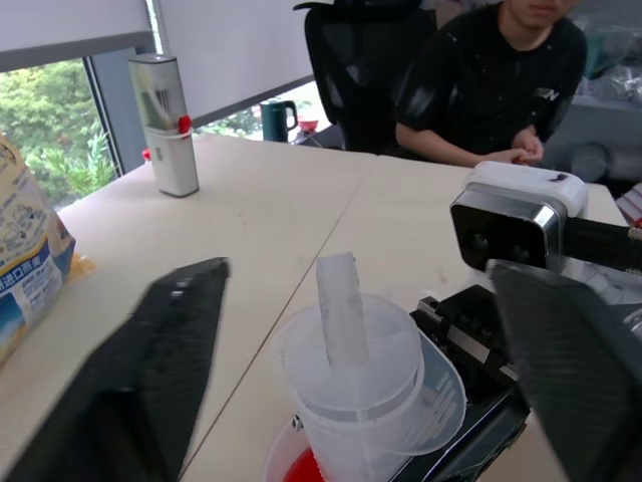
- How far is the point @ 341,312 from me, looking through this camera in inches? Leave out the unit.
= 5
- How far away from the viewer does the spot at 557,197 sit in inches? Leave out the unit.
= 6
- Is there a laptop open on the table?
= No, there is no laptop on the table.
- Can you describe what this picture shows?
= Two dark, blurry gripper fingers frame a translucent plastic container with an upright piece on top, on a pale table where a person in a black T-shirt sits across from the camera near some windows.
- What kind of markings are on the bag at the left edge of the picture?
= The bag has printed writing on it, including pale lettering on a blue band.
